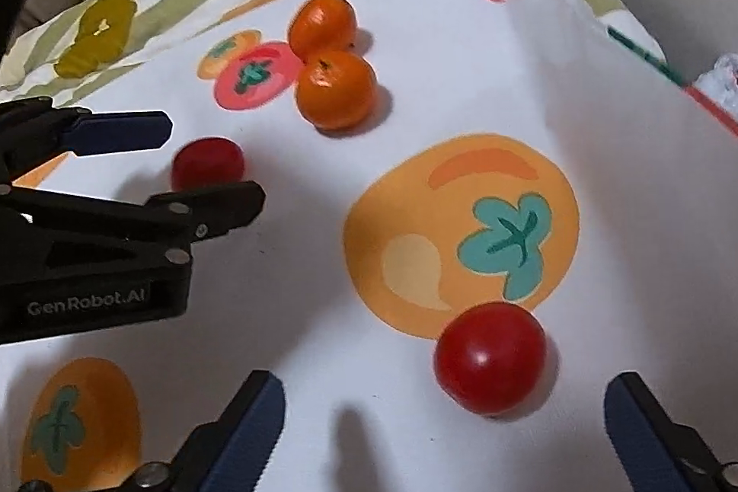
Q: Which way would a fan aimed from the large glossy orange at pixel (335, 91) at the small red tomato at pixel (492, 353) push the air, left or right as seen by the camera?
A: right
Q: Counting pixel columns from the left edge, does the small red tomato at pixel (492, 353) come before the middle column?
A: no
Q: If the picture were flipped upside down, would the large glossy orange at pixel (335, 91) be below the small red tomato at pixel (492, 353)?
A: yes
